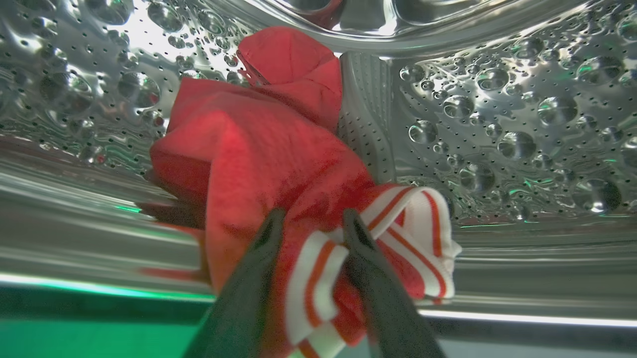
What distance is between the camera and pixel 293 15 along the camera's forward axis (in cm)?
20.4
